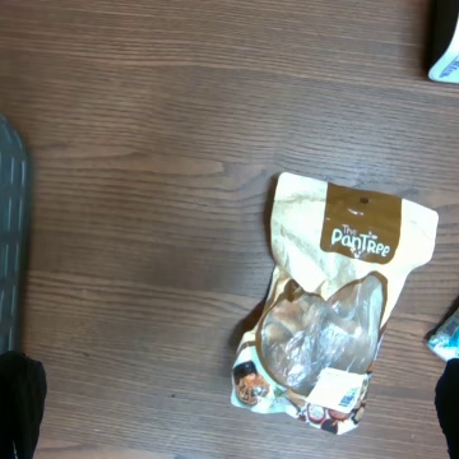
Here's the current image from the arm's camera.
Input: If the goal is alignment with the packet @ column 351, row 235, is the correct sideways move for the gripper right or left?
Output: right
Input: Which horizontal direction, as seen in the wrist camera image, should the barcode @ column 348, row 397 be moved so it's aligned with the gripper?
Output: left
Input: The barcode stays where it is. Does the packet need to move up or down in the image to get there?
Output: down
